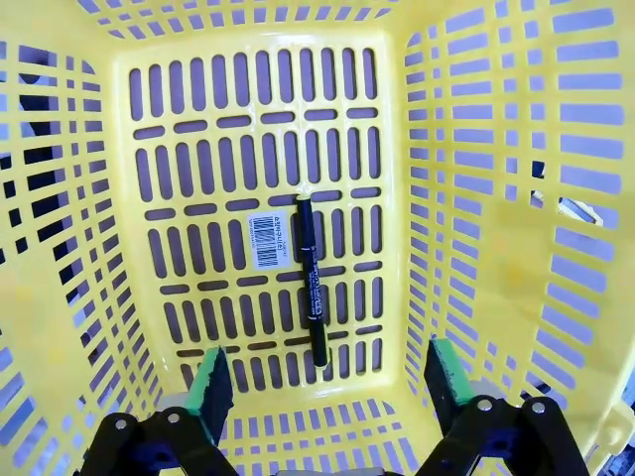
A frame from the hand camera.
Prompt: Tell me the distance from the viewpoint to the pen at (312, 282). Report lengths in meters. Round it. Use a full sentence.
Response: From where the picture was taken, the pen at (312, 282) is about 0.24 meters away.

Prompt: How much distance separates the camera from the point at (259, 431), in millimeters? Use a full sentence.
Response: Measured from the camera, the point at (259, 431) is 248 millimeters away.

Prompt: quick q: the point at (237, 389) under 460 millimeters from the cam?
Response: yep

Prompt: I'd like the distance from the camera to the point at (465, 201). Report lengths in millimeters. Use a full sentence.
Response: The point at (465, 201) is at a depth of 178 millimeters.

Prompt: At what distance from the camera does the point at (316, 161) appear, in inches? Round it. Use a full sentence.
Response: The distance between the lens and the point at (316, 161) is 9 inches.

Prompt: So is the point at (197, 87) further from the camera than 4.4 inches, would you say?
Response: yep

